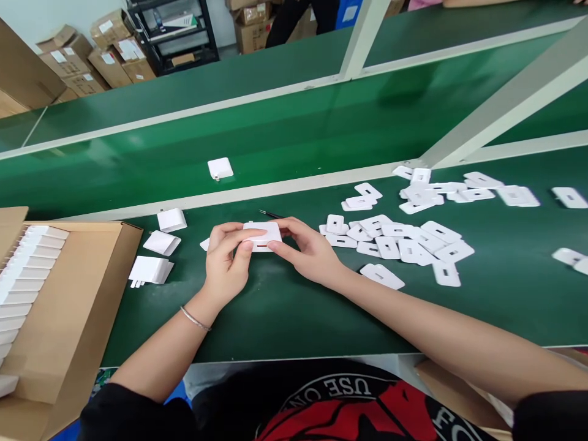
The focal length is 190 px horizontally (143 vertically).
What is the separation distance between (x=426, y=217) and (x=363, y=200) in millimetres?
100

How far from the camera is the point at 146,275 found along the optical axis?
262mm

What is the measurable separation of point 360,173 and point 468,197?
0.563 feet

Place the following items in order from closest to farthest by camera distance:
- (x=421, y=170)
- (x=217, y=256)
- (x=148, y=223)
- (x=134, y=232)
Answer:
1. (x=217, y=256)
2. (x=134, y=232)
3. (x=148, y=223)
4. (x=421, y=170)

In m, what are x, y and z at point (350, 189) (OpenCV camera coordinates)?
(0.100, -0.079, 0.435)

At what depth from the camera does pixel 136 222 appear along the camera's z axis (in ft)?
1.159

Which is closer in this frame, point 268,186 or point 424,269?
point 424,269

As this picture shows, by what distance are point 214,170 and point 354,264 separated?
36.7cm

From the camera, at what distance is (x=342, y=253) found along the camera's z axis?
372mm

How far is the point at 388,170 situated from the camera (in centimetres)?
46.6

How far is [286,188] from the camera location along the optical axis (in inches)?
16.81

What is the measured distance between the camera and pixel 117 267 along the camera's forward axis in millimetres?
266

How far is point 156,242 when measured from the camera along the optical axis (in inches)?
12.29

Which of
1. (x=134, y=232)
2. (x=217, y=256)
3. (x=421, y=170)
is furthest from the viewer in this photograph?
(x=421, y=170)

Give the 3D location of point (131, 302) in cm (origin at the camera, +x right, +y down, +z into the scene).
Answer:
(-28.8, 20.0, 28.1)

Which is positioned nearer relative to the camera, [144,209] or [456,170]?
[144,209]

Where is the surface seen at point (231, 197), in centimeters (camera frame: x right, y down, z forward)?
(-13.6, -6.9, 41.0)

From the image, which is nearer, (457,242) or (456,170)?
(457,242)

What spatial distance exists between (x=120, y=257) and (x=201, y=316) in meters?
0.208

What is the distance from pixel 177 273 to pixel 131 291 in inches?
3.81

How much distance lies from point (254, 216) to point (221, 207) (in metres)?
0.082

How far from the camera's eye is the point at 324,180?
44.4cm

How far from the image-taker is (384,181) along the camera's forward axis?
1.482 ft
